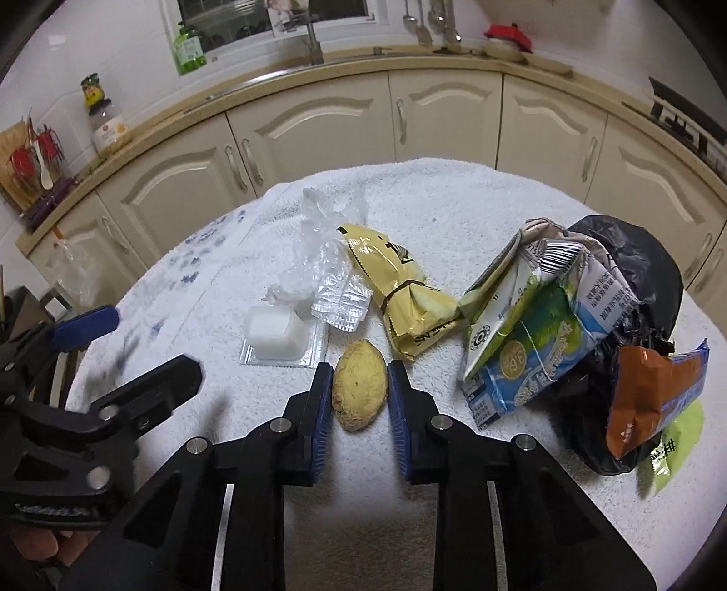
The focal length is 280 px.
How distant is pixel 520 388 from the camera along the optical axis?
0.087m

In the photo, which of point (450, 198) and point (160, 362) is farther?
point (450, 198)

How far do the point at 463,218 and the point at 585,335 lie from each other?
0.141 m

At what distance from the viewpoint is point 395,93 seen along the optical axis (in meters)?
0.603

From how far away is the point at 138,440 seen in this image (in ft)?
0.372

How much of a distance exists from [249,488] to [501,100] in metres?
1.066

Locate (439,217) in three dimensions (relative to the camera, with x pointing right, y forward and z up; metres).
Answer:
(0.059, 0.190, 0.058)

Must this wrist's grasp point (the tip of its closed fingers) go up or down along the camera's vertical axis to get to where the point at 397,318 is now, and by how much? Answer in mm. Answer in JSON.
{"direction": "up", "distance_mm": 28}

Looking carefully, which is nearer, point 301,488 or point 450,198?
point 301,488

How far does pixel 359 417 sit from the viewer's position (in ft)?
0.347

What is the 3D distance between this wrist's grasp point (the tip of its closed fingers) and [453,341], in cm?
4.9

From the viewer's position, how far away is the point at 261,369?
0.136m

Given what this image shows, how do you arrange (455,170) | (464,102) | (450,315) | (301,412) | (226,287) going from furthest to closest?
(464,102) → (455,170) → (226,287) → (450,315) → (301,412)

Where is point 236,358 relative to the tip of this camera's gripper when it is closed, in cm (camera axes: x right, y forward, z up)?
(-6.8, 1.3, 0.3)

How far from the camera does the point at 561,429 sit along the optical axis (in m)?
0.093

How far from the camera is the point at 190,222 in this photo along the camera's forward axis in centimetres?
68.1

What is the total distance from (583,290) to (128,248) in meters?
0.974

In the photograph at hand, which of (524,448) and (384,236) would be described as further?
(384,236)

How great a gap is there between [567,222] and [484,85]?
2.585 feet

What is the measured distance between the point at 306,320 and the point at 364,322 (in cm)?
3.1

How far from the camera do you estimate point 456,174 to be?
0.223 meters

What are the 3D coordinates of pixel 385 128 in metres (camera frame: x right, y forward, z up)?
(0.078, 0.674, 0.469)

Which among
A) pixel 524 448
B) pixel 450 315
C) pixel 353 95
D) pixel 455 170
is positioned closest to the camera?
pixel 524 448

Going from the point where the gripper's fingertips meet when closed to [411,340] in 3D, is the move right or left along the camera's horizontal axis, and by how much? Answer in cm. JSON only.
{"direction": "right", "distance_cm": 2.3}

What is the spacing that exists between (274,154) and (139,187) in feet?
1.270

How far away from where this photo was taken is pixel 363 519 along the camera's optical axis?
0.087m

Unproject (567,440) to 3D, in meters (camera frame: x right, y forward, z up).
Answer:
(0.096, 0.089, -0.065)
